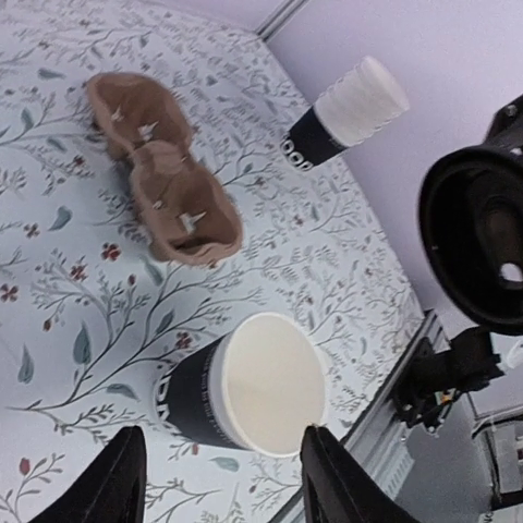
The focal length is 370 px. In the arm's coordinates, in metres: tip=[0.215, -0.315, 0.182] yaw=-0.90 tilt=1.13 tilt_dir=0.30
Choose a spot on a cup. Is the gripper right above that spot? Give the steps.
Cup: pixel (218, 403)
Going straight down, the gripper lands at: (64, 443)
Offset right in the picture ≈ 0.050 m
Offset up in the picture ≈ 0.026 m
Picture right, in the arm's axes = (cos(yaw), sin(yaw)) = (cos(-0.90), sin(-0.90)) = (0.622, -0.783)
Picture up, in the arm's axes = (-sin(yaw), cos(yaw)) = (0.783, 0.622)
Move = offset right · picture right + offset up · picture up = 0.050 · (0.622, -0.783) + 0.026 · (0.783, 0.622) = (0.051, -0.023) m
Target = tip + move = (0.215, -0.315) + (0.051, -0.023) = (0.266, -0.338) m
Length of the move = √(0.051² + (-0.023)²) = 0.056 m
Lined up (within 0.02 m)? 0.056 ≥ 0.02, so no
